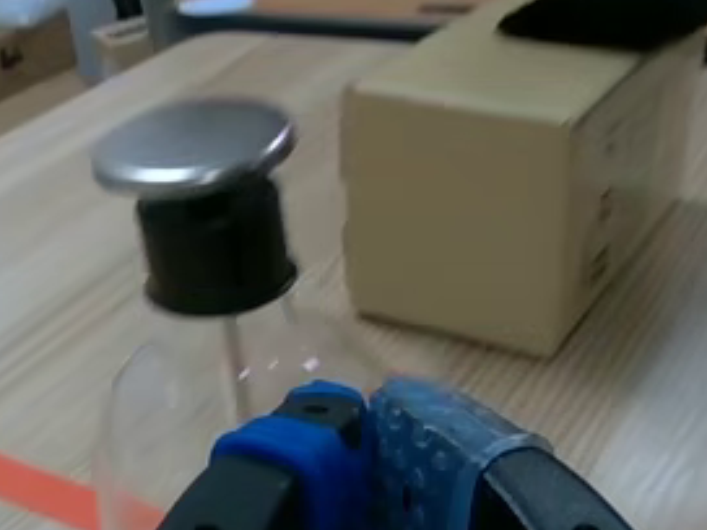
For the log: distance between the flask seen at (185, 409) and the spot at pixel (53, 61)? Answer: 2321 mm
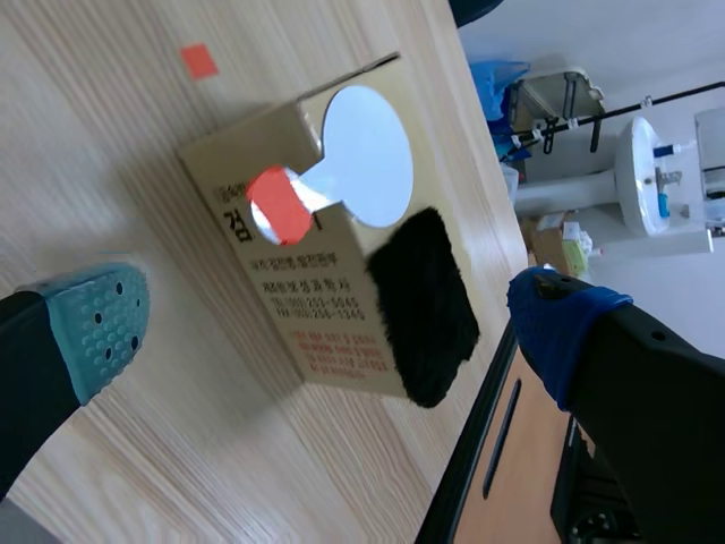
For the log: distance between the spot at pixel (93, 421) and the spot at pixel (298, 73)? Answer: 264 mm
